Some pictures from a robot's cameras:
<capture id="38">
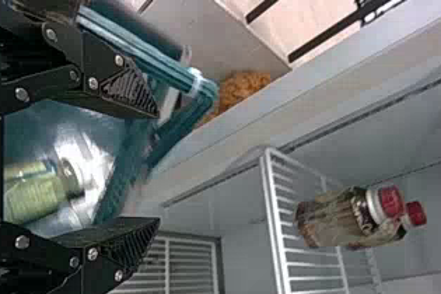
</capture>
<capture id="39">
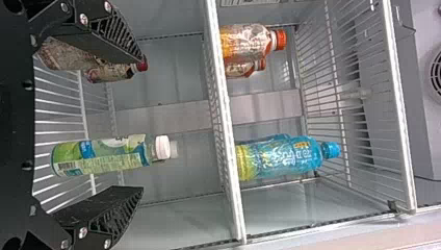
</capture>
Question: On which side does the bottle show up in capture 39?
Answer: left

